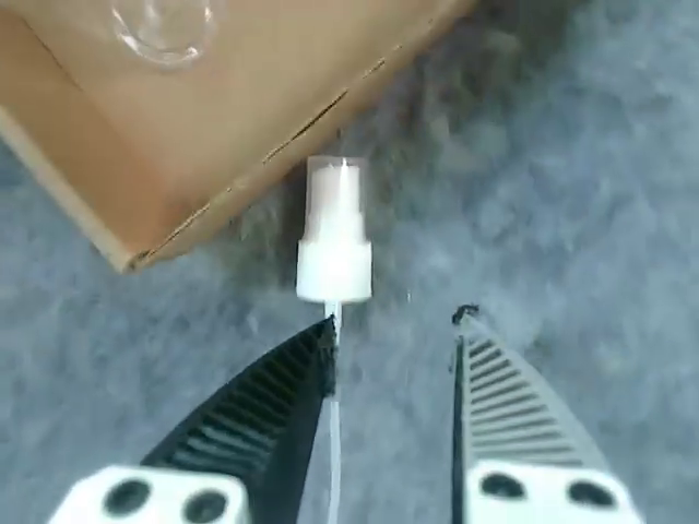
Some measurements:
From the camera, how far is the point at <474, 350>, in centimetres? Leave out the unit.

11.4

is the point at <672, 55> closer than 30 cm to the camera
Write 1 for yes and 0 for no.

1

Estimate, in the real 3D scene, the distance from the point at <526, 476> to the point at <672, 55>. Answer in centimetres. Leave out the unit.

12.5

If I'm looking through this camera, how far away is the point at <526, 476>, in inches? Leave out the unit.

3.0

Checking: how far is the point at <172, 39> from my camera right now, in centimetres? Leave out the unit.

15.3

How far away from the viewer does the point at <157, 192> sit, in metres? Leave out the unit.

0.155

